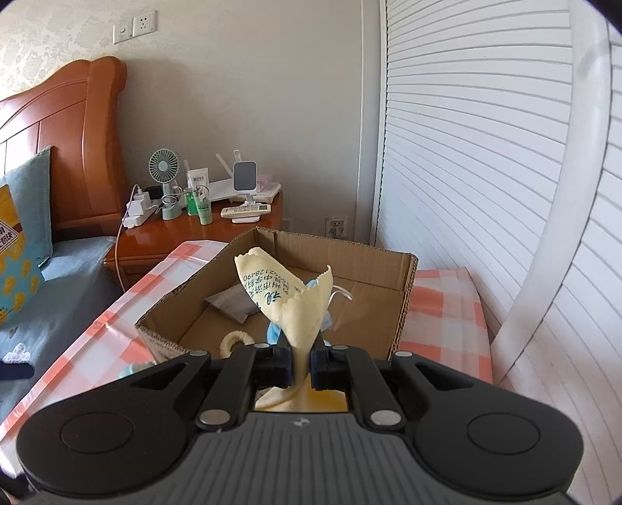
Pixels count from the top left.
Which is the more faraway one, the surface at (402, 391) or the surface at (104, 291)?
The surface at (104, 291)
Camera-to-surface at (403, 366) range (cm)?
~8.0 centimetres
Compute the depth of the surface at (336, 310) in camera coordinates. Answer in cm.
~37.9 centimetres
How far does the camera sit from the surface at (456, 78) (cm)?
~39.1 centimetres
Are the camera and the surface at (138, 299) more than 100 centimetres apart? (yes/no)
No
